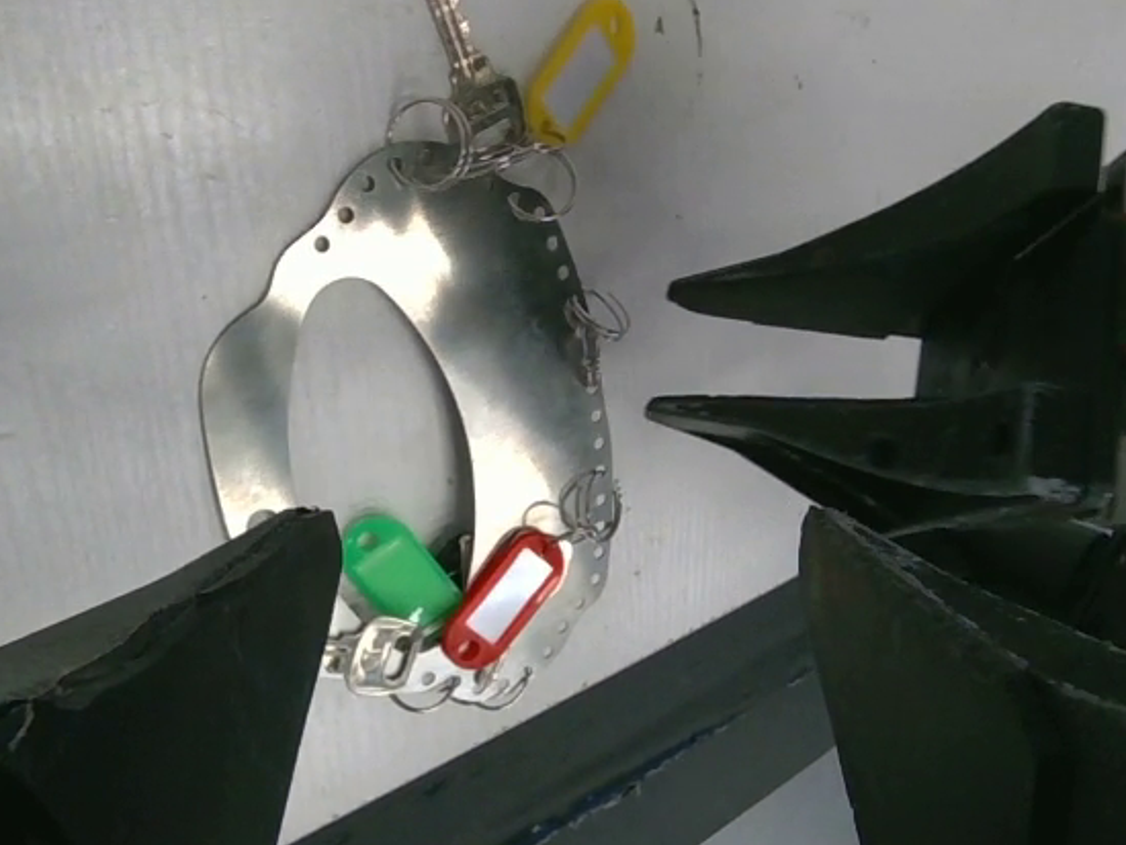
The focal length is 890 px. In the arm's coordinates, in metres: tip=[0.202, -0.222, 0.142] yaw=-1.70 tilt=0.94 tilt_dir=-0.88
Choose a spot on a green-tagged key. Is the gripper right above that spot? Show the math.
Green-tagged key: at (400, 582)
Going straight down, the gripper lands at: (276, 410)
Error right in the image ≈ 0.031 m
Error up in the image ≈ -0.055 m
Image right, in the arm's axes = (cos(yaw), sin(yaw)) = (cos(-1.70), sin(-1.70)) = (-0.129, -0.992)
Image up, in the arm's axes = (-sin(yaw), cos(yaw)) = (0.992, -0.129)
Move = error right × image right + error up × image up = 0.031 × (-0.129, -0.992) + (-0.055) × (0.992, -0.129) = (-0.059, -0.024) m
Goal = tip + move = (0.202, -0.222) + (-0.059, -0.024) = (0.143, -0.246) m
Length of the move = √((-0.059)² + (-0.024)²) = 0.064 m
Lined up (within 0.02 m)? 0.064 ≥ 0.02, so no
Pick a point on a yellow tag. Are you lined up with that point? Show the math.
Yellow tag: at (582, 70)
Going straight down, the gripper lands at: (276, 410)
Error right in the image ≈ 0.096 m
Error up in the image ≈ 0.089 m
Image right, in the arm's axes = (cos(yaw), sin(yaw)) = (cos(-1.70), sin(-1.70)) = (-0.129, -0.992)
Image up, in the arm's axes = (-sin(yaw), cos(yaw)) = (0.992, -0.129)
Move = error right × image right + error up × image up = 0.096 × (-0.129, -0.992) + 0.089 × (0.992, -0.129) = (0.076, -0.107) m
Goal = tip + move = (0.202, -0.222) + (0.076, -0.107) = (0.278, -0.329) m
Length of the move = √(0.076² + (-0.107)²) = 0.131 m
Lined up (within 0.02 m)? 0.131 ≥ 0.02, so no
